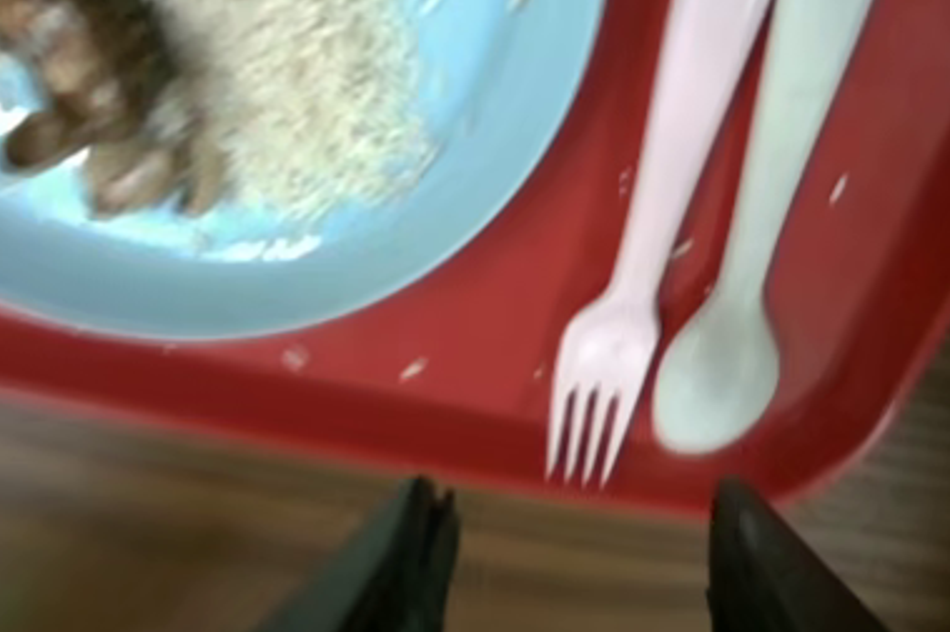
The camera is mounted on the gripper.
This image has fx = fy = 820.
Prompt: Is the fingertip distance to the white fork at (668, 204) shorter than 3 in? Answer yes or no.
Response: No.

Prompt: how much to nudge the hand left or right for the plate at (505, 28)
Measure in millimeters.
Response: 17 mm to the left to line up with the plate at (505, 28).

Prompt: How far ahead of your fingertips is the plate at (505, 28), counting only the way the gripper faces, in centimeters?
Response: Looks like 11.8 cm.

